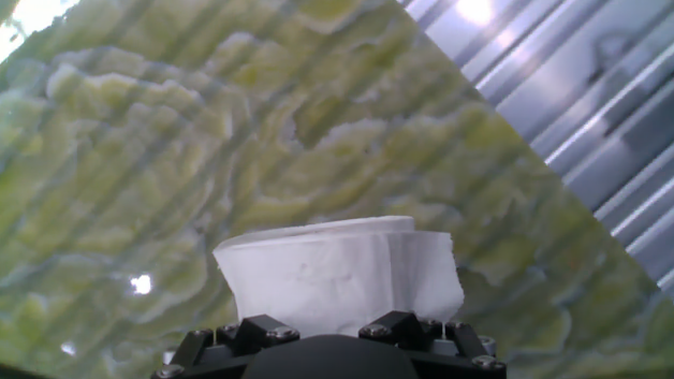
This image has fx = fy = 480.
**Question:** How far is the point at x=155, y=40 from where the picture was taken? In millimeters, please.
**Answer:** 370 millimetres

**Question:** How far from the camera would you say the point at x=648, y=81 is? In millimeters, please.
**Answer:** 365 millimetres

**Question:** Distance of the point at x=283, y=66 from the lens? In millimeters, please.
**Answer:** 370 millimetres

